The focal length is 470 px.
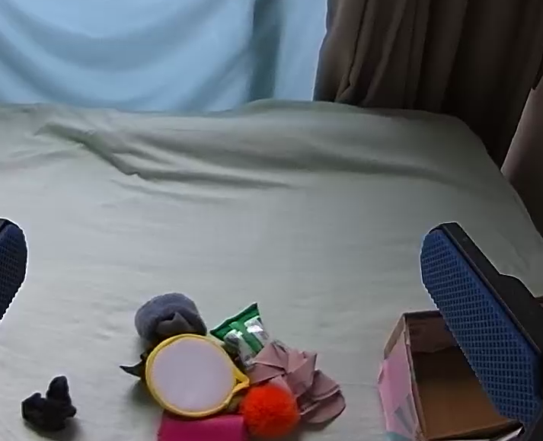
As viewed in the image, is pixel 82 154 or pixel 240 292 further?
pixel 82 154

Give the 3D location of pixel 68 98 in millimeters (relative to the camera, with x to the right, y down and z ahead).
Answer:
(-537, -306, 1129)

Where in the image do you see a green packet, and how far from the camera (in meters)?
(241, 327), 0.604 meters

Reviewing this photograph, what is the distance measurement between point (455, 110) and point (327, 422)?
84.1 centimetres

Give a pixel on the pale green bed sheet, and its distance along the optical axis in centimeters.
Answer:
(149, 203), 77.2 centimeters

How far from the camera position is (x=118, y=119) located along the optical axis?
2.826ft

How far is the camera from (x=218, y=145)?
84.8cm

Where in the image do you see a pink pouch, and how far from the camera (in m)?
[202,440], 0.492 m

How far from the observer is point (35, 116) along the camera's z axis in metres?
0.880

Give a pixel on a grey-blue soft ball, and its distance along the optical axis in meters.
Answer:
(165, 314), 0.566 meters

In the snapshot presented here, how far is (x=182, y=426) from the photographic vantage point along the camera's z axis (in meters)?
0.500

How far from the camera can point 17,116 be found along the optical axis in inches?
34.61

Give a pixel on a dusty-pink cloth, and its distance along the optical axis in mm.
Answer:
(305, 374), 548 mm

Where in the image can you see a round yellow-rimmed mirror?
(190, 374)

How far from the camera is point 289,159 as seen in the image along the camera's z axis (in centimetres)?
85.6

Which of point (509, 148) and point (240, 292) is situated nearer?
point (240, 292)

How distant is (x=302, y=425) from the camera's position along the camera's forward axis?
1.794 feet

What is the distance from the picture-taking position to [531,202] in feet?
3.297

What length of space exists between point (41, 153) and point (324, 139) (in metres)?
0.541

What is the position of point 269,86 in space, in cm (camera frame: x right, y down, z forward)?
(-0.4, -34.7, 118.3)

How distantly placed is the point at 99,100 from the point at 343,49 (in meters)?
0.654

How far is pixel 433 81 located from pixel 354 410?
76.3 cm

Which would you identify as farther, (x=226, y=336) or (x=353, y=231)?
(x=353, y=231)
